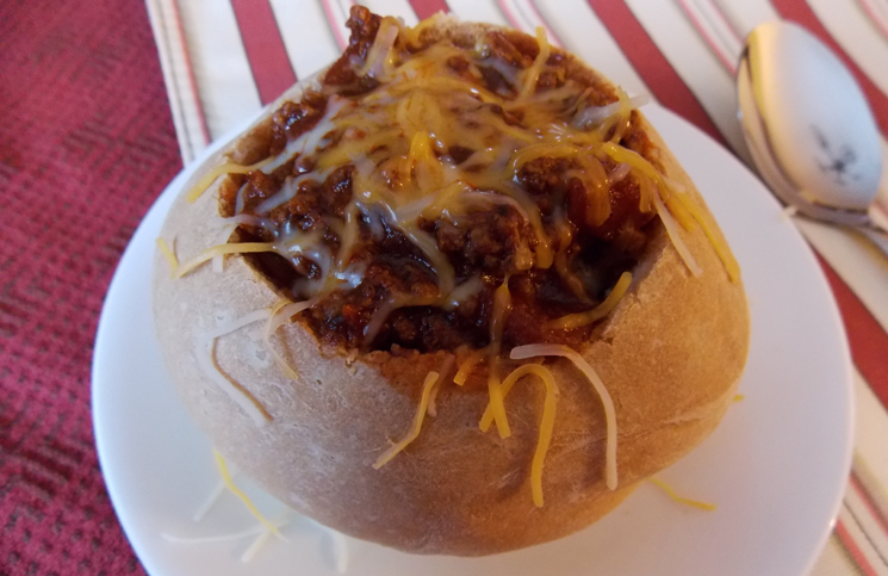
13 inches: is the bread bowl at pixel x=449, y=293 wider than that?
No
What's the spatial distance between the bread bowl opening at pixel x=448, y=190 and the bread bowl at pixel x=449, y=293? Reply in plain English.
My estimate is 0.9 inches.
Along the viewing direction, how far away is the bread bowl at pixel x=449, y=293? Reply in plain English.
6.8 inches or so.
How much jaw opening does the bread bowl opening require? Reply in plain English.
3.9 inches, roughly.
